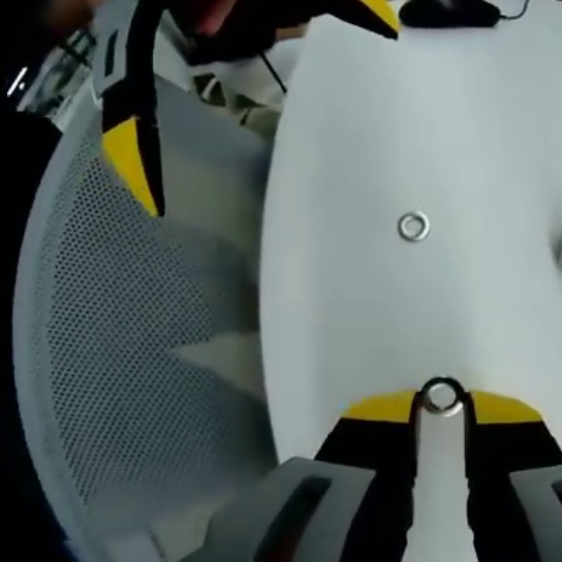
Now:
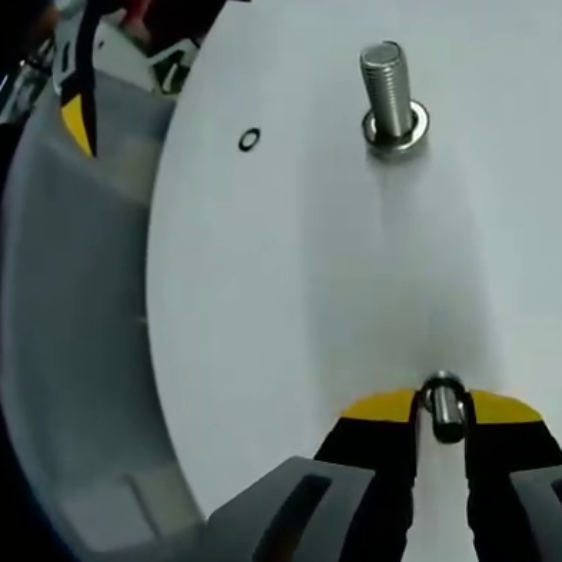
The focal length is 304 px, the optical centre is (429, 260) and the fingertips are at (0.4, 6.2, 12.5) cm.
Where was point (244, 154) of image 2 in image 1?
[408, 245]
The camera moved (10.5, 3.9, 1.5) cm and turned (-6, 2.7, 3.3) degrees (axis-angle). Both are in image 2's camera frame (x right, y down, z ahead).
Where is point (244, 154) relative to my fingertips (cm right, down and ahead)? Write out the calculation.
Same point in image 1: (408, 245)
Lens distortion: too large to triangulate
Depth by eye: about 16.7 cm
Right of the camera: about -12.4 cm
Down from the camera: about -7.1 cm
From the fingertips = (right, down, depth) - fingertips = (-12.4, -7.1, 16.7) - (0.4, 6.2, 12.5) = (-12.8, -13.3, 4.2) cm
Between the fingers? no
